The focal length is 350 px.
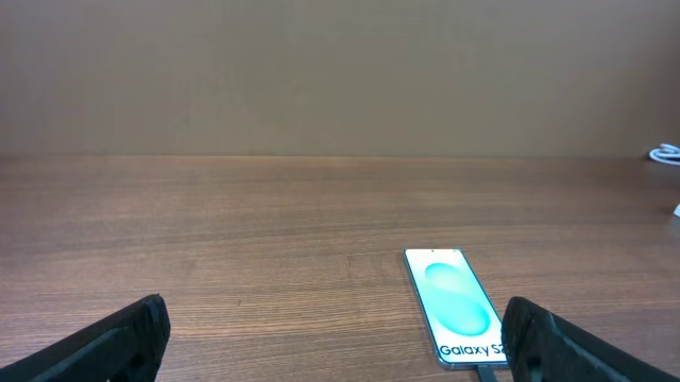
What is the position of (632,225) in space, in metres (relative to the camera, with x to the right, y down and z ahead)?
(0.427, 0.049, 0.498)

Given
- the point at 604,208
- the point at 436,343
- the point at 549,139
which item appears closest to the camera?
the point at 436,343

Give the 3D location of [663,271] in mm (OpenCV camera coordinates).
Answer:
(386, 95, 408)

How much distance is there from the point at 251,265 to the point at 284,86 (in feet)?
1.07

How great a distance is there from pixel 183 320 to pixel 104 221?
0.21 meters

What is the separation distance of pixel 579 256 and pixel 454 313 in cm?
22.0

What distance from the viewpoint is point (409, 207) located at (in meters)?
0.50

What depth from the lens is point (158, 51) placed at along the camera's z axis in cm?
51.8

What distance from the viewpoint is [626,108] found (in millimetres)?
686

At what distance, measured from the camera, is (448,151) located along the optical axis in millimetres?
675

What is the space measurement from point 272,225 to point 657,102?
2.627 ft

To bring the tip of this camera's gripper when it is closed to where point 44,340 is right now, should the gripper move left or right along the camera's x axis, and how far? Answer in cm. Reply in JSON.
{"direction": "left", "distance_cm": 23.8}

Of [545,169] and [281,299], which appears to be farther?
[545,169]

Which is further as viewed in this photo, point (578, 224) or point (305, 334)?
point (578, 224)

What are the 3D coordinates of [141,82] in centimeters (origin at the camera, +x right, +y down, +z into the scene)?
(-31.2, -17.3, 53.6)

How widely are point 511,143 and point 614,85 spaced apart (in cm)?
21.7

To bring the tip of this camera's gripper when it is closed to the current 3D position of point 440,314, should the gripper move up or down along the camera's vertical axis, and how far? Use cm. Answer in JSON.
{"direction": "down", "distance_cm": 8.0}

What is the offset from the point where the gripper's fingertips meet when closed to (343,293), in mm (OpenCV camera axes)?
(4, 67, 247)

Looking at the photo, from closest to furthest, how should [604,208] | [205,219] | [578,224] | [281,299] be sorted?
[281,299]
[205,219]
[578,224]
[604,208]

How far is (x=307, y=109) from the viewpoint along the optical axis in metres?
0.60

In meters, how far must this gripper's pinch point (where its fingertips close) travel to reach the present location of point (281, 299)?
0.25

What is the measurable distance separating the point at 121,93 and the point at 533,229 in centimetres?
65.1

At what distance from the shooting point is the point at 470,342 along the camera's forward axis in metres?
0.29

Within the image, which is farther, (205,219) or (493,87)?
(493,87)

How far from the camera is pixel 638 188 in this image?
24.05 inches

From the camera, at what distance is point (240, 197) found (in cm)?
49.1

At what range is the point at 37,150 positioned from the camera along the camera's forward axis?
0.56m
